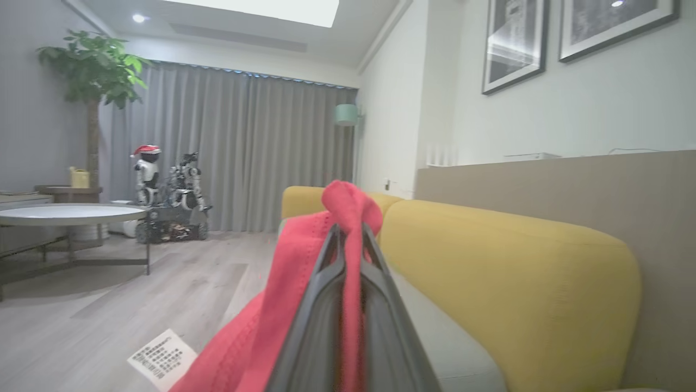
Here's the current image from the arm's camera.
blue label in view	no
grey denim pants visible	no
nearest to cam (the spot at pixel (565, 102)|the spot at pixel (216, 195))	the spot at pixel (565, 102)
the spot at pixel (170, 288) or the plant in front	the spot at pixel (170, 288)
